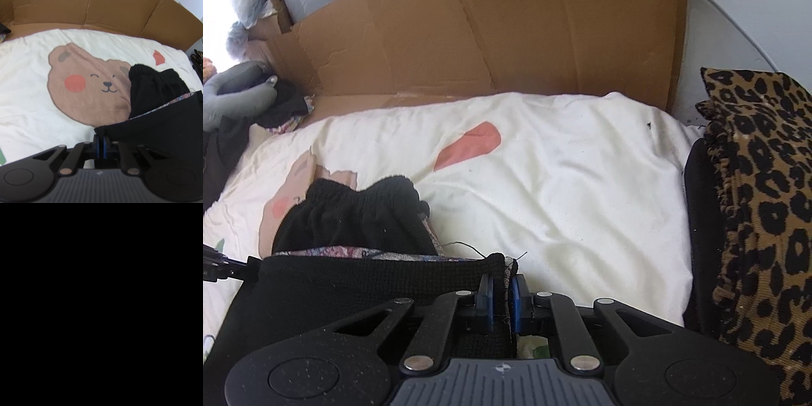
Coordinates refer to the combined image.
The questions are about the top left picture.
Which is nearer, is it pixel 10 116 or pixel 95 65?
pixel 10 116

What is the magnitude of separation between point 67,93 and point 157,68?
24.9 cm

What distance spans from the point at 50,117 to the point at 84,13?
363 millimetres

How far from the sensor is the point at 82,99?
186 millimetres

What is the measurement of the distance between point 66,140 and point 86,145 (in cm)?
7.7

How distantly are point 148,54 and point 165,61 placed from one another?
0.07m

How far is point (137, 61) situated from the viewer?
274 mm

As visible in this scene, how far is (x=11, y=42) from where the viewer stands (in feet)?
0.70

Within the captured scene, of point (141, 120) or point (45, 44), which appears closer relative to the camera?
point (141, 120)

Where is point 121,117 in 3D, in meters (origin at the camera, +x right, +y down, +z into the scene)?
(0.033, 0.026, 0.188)

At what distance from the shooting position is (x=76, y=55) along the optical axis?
0.23 meters

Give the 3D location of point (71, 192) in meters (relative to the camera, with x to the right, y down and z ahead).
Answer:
(-0.013, 0.039, 0.037)

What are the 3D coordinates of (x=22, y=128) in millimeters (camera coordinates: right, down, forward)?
(-122, 40, 144)

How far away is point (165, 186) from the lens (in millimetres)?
37

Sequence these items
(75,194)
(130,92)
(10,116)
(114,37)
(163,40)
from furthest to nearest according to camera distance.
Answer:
(163,40)
(114,37)
(130,92)
(10,116)
(75,194)

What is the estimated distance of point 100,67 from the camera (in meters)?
0.22

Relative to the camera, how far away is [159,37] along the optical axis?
35.8 cm

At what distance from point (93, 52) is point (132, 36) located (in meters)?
0.23

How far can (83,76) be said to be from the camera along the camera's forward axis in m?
0.21

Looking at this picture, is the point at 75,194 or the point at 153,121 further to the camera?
the point at 153,121

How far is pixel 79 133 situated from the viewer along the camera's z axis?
16.2 centimetres

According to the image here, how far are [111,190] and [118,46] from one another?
0.31 meters

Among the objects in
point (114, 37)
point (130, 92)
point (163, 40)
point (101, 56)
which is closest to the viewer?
point (130, 92)
